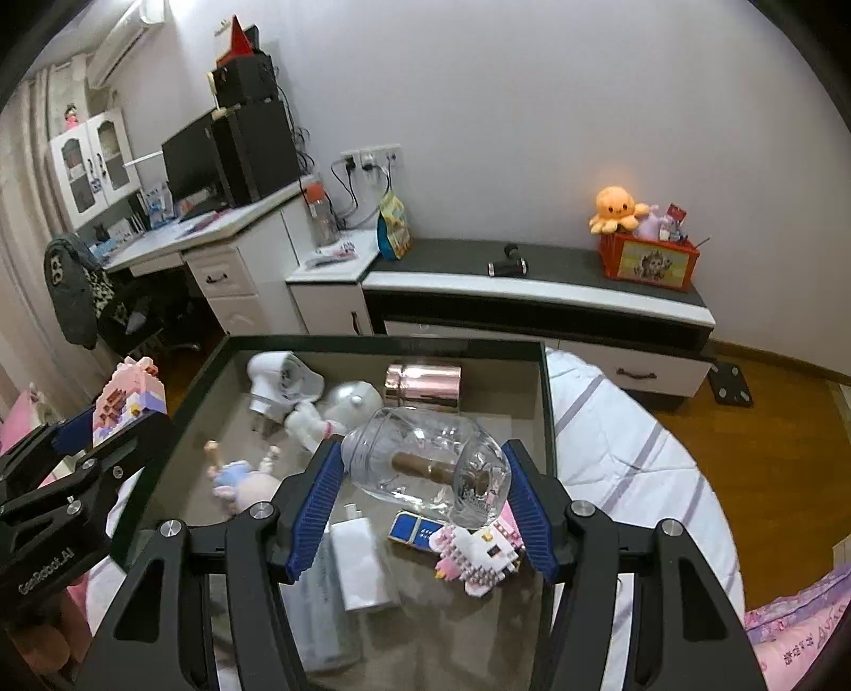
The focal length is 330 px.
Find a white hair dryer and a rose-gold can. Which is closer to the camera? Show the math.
White hair dryer: at (280, 378), depth ≈ 23.9 cm
Rose-gold can: at (423, 386), depth ≈ 21.7 cm
Comparison: 21.7 < 23.9
Answer: rose-gold can
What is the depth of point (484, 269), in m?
1.001
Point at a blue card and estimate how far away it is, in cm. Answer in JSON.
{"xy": [418, 529], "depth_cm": 17.2}
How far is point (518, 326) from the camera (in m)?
0.964
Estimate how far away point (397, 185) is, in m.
1.113
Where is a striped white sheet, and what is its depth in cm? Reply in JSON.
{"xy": [628, 457], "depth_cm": 19.5}
